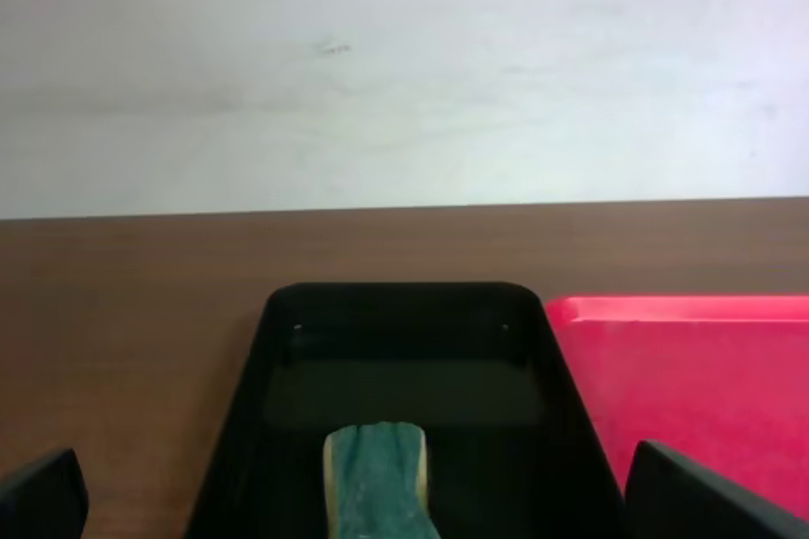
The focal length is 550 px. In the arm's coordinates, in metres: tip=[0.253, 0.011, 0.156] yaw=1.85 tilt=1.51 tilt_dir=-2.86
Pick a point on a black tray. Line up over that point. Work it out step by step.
Black tray: at (432, 354)
Where the gripper would land: below the image
Gap right in the image ≈ 0.045 m
Gap up in the image ≈ 0.245 m
Image right, in the arm's axes = (cos(yaw), sin(yaw)) = (cos(1.85), sin(1.85)) = (-0.276, 0.961)
Image up, in the arm's axes = (-sin(yaw), cos(yaw)) = (-0.961, -0.276)
Move = gap right · image right + gap up · image up = 0.045 · (-0.276, 0.961) + 0.245 · (-0.961, -0.276) = (-0.248, -0.024) m
Target = tip + move = (0.253, 0.011) + (-0.248, -0.024) = (0.005, -0.013) m
Length of the move = √((-0.248)² + (-0.024)²) = 0.249 m
Already lined up (within 0.02 m)? 0.249 ≥ 0.02, so no
